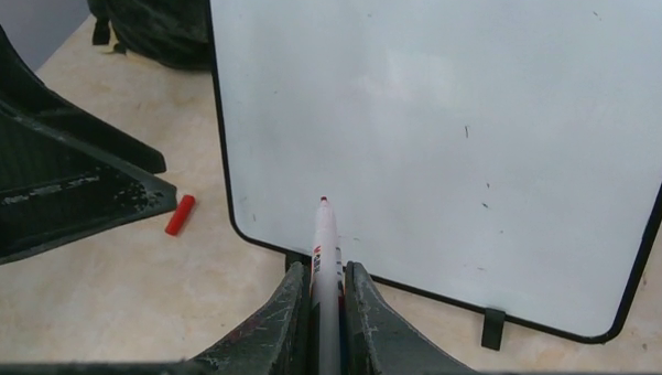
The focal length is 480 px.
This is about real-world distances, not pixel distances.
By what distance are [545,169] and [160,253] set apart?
1.132ft

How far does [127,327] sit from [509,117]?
1.168ft

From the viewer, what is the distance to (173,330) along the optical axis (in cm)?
40.3

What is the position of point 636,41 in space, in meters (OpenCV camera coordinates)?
(0.144, -0.069, 0.222)

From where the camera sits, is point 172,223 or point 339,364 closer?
point 339,364

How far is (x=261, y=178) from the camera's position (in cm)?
37.2

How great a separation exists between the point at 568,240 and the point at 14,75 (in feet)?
1.084

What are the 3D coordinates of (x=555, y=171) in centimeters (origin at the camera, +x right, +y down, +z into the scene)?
(12.6, -0.9, 26.3)

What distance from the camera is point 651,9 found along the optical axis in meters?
0.214

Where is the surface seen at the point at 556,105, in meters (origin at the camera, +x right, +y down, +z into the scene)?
(0.120, -0.043, 0.250)

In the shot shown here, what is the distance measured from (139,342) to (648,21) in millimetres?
419

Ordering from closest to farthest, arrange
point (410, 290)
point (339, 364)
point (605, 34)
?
1. point (339, 364)
2. point (605, 34)
3. point (410, 290)

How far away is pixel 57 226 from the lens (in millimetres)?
205

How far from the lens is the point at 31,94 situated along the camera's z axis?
0.274 meters

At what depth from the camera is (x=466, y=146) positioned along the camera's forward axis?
283 mm

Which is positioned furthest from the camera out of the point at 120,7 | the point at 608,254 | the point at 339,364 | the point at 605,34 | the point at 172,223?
the point at 120,7

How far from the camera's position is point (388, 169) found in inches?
12.38

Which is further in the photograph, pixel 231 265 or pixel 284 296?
pixel 231 265

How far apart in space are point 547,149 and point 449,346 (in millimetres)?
162

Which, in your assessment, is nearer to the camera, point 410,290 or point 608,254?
point 608,254

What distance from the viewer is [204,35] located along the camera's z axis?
486mm

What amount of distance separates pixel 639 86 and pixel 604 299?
12.6 centimetres

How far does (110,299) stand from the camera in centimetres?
43.7
